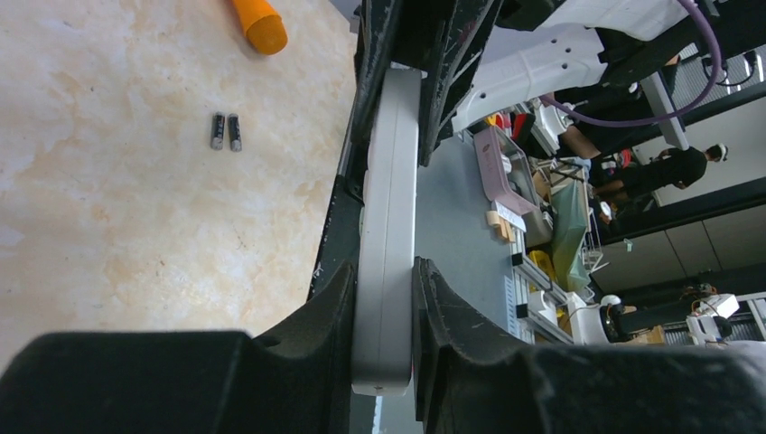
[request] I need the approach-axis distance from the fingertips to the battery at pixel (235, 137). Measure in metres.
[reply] About 0.250 m
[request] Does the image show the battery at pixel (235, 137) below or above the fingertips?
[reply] Above
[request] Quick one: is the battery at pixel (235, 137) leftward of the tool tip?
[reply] Yes
